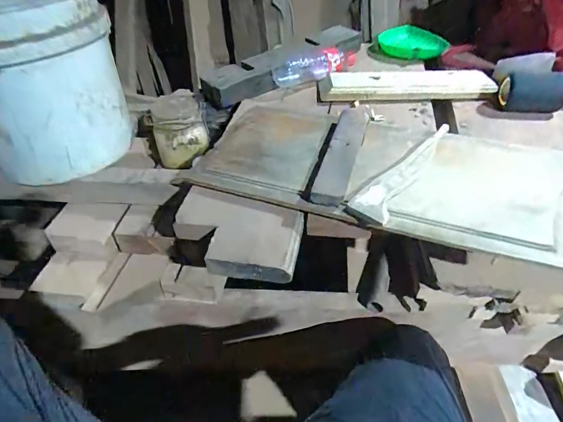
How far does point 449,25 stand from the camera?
4.266ft

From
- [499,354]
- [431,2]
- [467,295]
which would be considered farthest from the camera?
[431,2]

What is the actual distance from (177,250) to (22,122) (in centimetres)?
32.5

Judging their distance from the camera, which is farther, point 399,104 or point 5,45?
point 399,104

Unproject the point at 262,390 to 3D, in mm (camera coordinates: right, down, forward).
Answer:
(-49, 470, 985)

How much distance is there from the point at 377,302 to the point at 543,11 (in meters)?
0.770

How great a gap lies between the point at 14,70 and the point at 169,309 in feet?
1.502

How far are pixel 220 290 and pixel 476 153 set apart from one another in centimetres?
49.5

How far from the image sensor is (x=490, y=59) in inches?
38.88

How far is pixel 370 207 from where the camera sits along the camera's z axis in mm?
503

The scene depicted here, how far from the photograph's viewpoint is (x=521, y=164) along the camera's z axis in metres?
0.577

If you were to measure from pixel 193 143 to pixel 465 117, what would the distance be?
562 mm

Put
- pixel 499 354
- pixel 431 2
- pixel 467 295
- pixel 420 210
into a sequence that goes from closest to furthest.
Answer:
pixel 420 210 → pixel 467 295 → pixel 499 354 → pixel 431 2

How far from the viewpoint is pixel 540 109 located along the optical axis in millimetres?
726

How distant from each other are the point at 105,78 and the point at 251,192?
352 millimetres

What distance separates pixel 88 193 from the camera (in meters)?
0.724

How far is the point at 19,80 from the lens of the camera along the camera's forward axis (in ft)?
1.894

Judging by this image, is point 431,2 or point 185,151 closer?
point 185,151

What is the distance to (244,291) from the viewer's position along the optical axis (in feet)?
2.366

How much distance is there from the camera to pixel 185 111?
2.474 ft

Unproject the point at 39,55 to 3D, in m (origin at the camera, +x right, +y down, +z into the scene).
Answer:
(-0.355, -0.228, 0.561)

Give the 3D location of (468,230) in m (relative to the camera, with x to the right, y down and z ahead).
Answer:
(0.242, 0.026, 0.482)

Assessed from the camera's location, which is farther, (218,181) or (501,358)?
(501,358)
